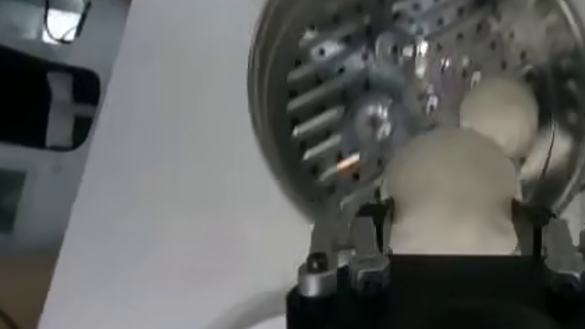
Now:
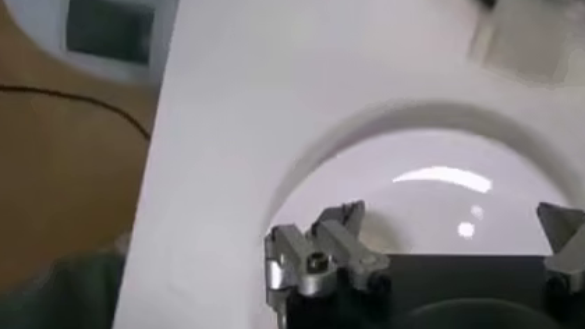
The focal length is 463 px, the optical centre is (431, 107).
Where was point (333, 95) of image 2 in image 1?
[218, 289]
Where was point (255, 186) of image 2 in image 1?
out of view
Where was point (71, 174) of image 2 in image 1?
out of view
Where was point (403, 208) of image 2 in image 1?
out of view
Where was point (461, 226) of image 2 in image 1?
out of view
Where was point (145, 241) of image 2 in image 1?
out of view
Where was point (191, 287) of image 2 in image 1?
out of view
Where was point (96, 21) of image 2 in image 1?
out of view
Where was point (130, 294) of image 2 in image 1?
out of view
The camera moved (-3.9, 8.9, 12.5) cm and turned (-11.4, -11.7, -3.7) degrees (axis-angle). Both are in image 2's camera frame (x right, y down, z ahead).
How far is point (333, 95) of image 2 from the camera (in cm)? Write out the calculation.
Same point in image 1: (218, 289)
Lens distortion: small
Without the rotation = (218, 289) rotated by (11.4, 11.7, 3.7) degrees = (325, 171)
Disparity in y = 171 − 95 = 76 px
Pixels from centre = 171 − 107 = 64 px
Depth = (focal length × move down − pixels from centre × move ahead) / disparity = (463 × 8.9 − 64 × 12.5) / 76 = (4120.7 − 800) / 76 = 3320.7 / 76 = 43.7 cm
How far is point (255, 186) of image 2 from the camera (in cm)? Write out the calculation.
Same point in image 1: out of view, so can't triangulate
Depth by eye ≈ 42.9 cm
